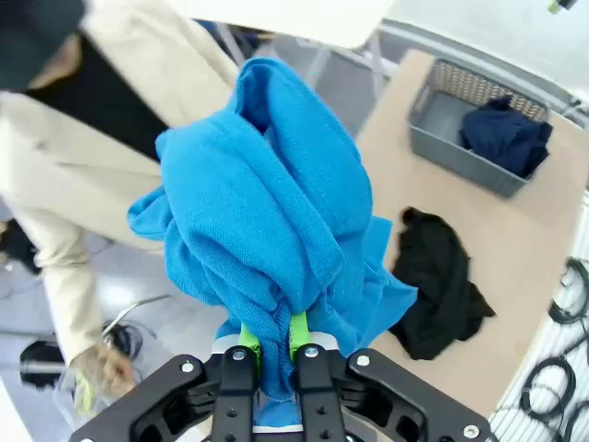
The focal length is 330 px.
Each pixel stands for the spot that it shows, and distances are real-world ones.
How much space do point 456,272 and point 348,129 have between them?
139.2cm

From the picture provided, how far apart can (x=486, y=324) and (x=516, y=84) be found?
174.0cm

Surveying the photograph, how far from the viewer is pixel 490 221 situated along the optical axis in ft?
2.182

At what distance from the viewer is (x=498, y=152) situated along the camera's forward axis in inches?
22.86

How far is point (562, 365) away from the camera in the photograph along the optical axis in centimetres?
61.8

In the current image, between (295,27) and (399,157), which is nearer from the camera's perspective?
(399,157)

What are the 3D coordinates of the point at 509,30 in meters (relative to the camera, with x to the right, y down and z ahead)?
(1.215, -1.077, 1.378)

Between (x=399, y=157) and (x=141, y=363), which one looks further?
(x=141, y=363)

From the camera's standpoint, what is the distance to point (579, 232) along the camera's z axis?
0.701 metres

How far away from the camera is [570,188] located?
2.028 feet

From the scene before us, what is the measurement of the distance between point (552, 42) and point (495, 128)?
4.528 feet

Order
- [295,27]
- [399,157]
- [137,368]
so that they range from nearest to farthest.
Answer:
1. [399,157]
2. [295,27]
3. [137,368]

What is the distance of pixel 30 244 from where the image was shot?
7.010 feet

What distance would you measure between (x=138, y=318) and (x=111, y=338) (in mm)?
223

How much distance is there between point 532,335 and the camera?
1.871ft

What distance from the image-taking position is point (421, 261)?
604 millimetres

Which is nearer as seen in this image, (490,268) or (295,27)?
(490,268)

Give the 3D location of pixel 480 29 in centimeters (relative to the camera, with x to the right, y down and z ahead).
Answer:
(110.2, -113.2, 152.0)

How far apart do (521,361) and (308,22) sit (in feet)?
3.746

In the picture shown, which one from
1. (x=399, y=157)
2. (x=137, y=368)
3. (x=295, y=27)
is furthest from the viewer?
(x=137, y=368)

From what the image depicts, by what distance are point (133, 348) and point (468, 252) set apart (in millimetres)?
1942

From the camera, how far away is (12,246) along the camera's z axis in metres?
2.012

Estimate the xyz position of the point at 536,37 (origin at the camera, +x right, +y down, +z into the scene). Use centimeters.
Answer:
(133.6, -101.8, 128.1)
